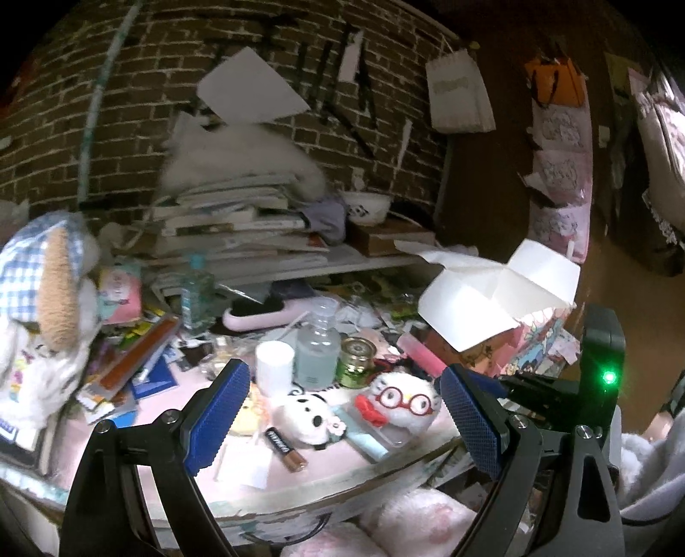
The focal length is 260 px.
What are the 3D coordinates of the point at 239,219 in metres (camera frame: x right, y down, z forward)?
(-0.173, -0.122, 0.411)

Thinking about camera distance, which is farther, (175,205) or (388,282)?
(388,282)

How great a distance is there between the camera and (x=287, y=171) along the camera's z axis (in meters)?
0.511

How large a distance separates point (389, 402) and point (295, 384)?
123 millimetres

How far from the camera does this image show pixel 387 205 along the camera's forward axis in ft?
1.690

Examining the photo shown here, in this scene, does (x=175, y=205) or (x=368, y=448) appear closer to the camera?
(x=368, y=448)

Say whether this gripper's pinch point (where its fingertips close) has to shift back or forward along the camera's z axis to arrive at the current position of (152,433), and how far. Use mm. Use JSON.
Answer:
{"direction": "back", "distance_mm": 73}

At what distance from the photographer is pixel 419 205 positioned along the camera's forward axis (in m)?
0.919

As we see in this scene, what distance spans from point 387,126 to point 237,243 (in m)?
0.663

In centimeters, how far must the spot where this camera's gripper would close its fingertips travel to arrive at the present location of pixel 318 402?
12.9

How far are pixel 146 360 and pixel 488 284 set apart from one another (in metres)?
0.524

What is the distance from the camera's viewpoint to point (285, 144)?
521 millimetres

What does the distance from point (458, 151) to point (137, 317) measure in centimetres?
101.6

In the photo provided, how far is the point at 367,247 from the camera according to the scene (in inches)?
19.51

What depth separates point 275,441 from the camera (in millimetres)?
201

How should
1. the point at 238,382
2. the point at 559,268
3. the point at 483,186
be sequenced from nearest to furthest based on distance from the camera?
the point at 238,382 → the point at 559,268 → the point at 483,186

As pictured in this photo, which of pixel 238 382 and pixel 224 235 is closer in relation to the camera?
pixel 238 382

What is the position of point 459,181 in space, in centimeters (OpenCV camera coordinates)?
(41.6, -39.1, 80.8)

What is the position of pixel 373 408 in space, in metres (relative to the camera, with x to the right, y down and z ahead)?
(0.028, 0.104, 0.216)

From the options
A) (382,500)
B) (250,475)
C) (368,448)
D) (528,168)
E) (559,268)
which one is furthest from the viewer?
(528,168)

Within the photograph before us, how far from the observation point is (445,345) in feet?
1.200

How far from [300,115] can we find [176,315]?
61.8 centimetres

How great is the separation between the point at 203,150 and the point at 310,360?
452 millimetres

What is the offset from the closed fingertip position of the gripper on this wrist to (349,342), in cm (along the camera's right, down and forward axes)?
(0.9, 2.5, 17.6)

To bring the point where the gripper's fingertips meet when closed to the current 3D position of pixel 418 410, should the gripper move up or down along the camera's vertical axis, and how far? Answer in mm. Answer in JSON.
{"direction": "down", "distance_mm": 68}

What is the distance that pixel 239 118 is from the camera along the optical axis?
548 mm

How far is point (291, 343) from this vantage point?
0.366 metres
